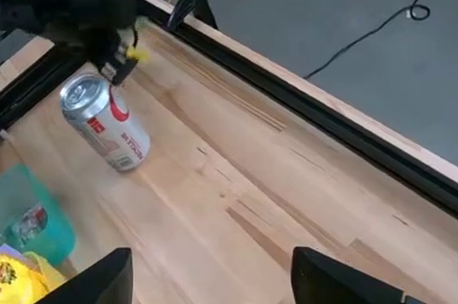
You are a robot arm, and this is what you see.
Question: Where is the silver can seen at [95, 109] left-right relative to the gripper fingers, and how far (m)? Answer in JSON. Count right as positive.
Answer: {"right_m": -0.104}

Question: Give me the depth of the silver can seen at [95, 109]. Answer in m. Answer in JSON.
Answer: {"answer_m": 0.417}

